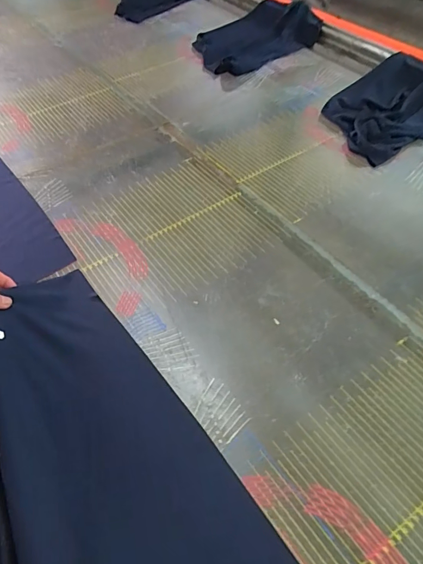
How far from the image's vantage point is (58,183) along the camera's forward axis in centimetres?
74.4

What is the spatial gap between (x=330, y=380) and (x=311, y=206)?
0.341m

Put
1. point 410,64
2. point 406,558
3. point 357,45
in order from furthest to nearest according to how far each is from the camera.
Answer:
point 357,45 → point 410,64 → point 406,558

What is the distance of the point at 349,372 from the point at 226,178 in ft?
1.390

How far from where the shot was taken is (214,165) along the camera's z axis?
81.4 centimetres

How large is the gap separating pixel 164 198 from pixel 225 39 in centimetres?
70.6

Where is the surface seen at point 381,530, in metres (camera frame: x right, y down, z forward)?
(0.176, 0.262, 0.461)

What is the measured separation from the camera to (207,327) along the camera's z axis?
1.924 feet

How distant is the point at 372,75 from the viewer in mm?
1061

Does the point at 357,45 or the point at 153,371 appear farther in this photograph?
the point at 357,45

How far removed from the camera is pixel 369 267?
2.276ft

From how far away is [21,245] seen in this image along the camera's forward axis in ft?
2.102

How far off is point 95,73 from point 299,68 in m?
0.548

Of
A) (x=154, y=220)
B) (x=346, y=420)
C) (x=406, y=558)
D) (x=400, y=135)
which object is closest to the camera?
(x=406, y=558)

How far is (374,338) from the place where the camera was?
1.989 feet

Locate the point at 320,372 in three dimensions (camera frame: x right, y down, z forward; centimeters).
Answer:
(14.1, 12.0, 56.5)

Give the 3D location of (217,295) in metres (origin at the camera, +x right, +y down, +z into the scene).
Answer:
(0.005, 0.019, 0.626)

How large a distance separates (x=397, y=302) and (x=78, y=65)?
0.995 metres

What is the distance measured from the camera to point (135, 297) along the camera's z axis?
605 millimetres

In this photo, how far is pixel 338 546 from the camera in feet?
1.463

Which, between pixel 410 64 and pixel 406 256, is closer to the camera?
pixel 406 256

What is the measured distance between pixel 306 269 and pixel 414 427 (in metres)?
0.259

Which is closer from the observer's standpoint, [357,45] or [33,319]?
[33,319]
